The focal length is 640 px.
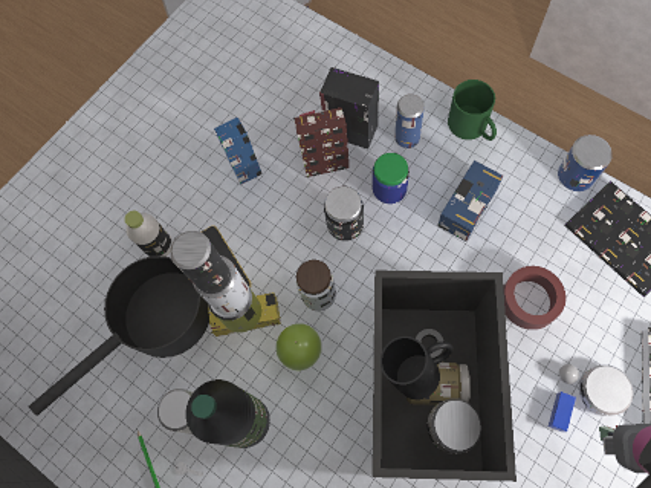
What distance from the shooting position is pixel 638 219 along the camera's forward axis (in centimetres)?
121.7

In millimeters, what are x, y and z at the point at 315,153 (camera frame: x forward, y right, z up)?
(1220, -19, 174)

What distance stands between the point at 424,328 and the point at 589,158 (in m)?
0.44

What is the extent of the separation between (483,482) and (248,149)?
0.72 metres

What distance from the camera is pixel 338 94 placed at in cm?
117.6

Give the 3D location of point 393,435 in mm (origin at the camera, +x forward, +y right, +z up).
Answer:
(1136, 120, -333)

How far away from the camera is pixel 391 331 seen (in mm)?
1195

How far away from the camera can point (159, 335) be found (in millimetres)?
1222

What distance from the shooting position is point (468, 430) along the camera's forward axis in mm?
1049

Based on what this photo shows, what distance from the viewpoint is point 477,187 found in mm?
1206

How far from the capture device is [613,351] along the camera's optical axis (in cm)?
115.7

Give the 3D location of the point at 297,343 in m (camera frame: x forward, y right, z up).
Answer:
(1.126, -0.048, -0.172)

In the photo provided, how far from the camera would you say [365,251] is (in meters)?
1.25

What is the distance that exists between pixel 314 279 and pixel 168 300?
316mm

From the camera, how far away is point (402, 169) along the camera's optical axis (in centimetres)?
119.2
